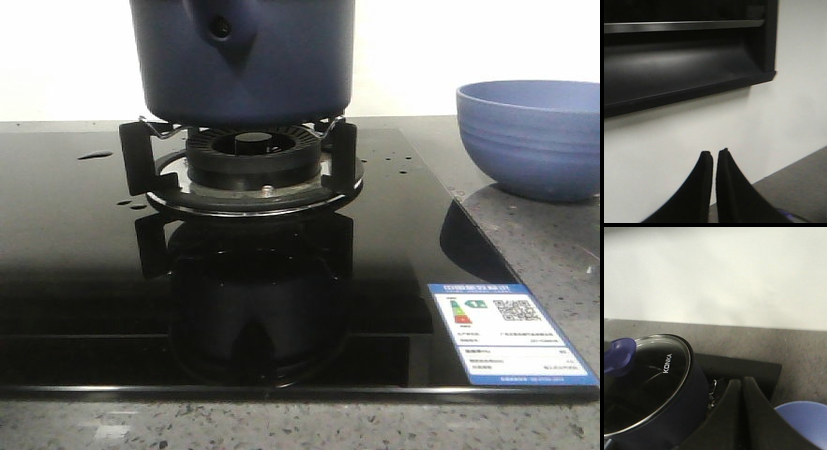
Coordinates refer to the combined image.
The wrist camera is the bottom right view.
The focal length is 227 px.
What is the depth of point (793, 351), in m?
0.47
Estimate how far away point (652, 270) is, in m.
0.53
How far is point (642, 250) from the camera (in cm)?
49.3
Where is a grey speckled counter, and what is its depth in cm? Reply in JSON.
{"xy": [824, 361], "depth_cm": 43.3}
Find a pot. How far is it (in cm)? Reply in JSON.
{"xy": [648, 412], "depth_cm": 27.0}
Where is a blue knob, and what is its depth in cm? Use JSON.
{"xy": [613, 357], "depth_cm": 30.2}
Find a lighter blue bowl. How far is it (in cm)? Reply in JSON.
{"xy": [822, 424], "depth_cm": 30.8}
